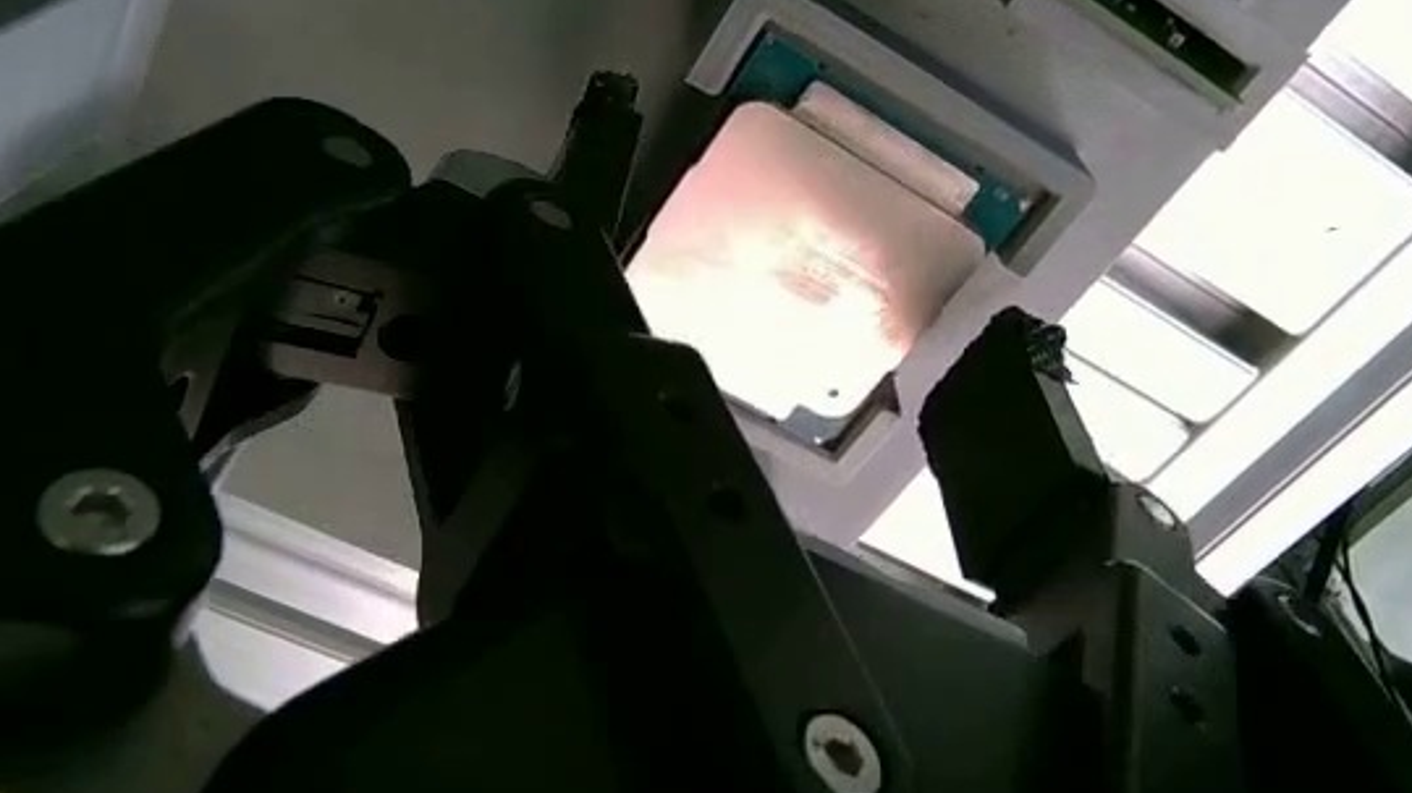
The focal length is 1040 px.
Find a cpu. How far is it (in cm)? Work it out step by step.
Pixel: (800, 260)
Edges: (679, 184), (908, 355)
Size in pixels = sqrt((908 - 679)**2 + (355 - 184)**2) = 286 px
True size ~ 4.3 cm
Depth = focal length * true size / size in pixels = 1040 * 4.3 / 286 = 15.6 cm
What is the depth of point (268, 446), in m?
0.187
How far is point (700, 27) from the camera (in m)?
0.145
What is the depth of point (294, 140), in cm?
9.9
